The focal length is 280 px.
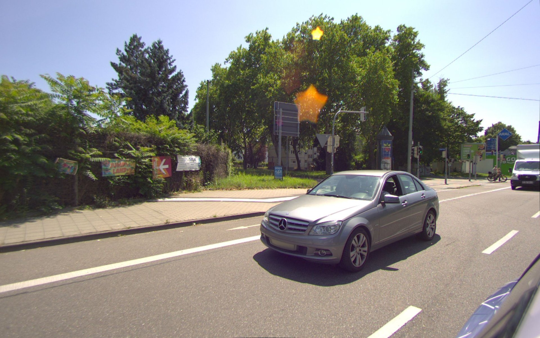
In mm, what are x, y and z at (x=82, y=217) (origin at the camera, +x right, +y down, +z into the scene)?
(-4844, 1315, 7370)

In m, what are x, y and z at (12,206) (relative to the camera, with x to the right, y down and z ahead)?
(-6.68, 1.03, 7.35)

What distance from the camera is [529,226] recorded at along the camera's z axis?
7210mm

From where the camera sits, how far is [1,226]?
6.26m

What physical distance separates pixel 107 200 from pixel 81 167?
121 cm

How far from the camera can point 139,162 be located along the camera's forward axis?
10438mm

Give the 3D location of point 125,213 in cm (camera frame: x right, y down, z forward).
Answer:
(-409, 132, 806)

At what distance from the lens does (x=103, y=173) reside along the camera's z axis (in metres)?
9.05

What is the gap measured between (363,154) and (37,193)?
7395cm

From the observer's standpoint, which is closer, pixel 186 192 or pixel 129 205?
pixel 129 205

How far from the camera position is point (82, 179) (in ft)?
28.3

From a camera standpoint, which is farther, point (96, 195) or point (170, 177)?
point (170, 177)

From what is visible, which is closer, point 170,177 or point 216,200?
point 216,200

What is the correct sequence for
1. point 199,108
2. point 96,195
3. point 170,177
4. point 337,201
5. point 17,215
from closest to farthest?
point 337,201 < point 17,215 < point 96,195 < point 170,177 < point 199,108

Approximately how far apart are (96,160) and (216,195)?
5057 millimetres

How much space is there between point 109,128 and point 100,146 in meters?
1.00

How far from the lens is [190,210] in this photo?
862cm

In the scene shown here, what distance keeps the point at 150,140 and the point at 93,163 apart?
2.12 meters

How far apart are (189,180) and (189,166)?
2.09 ft

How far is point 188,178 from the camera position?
518 inches

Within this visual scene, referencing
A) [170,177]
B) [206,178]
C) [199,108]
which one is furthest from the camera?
[199,108]

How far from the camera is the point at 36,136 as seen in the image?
734 centimetres

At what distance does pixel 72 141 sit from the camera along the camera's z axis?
858 cm
